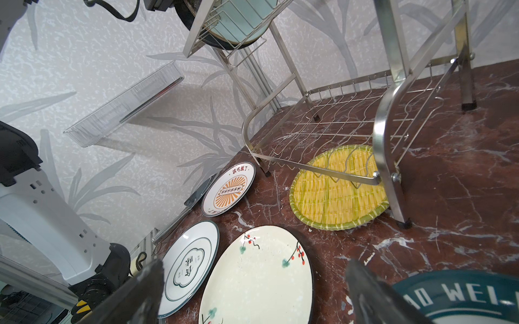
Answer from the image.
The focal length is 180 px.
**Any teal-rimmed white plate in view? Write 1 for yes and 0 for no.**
1

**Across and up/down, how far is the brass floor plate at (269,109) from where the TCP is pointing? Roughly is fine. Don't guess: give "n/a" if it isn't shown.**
n/a

